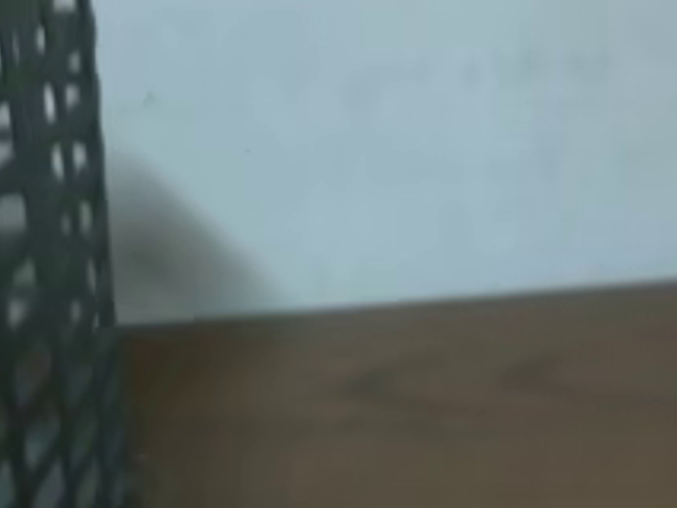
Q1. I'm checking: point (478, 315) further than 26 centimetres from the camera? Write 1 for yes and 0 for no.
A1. 1

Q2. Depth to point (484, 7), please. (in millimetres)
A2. 586 millimetres

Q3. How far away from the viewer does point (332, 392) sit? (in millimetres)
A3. 563 millimetres

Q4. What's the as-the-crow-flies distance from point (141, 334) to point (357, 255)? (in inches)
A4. 5.8 inches

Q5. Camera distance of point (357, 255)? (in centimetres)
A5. 64.6 centimetres

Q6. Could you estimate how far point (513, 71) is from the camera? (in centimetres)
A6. 59.9 centimetres

